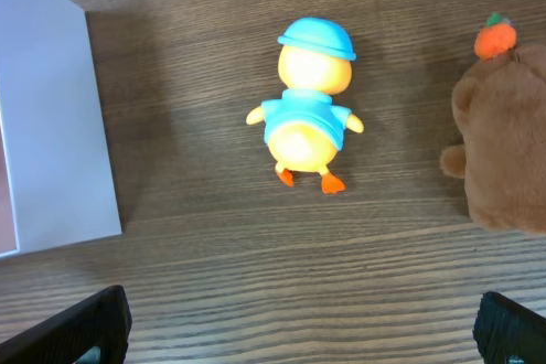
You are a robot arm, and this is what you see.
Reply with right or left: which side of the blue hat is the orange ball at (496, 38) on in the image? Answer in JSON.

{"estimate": "right"}

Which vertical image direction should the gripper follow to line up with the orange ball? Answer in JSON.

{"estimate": "up"}

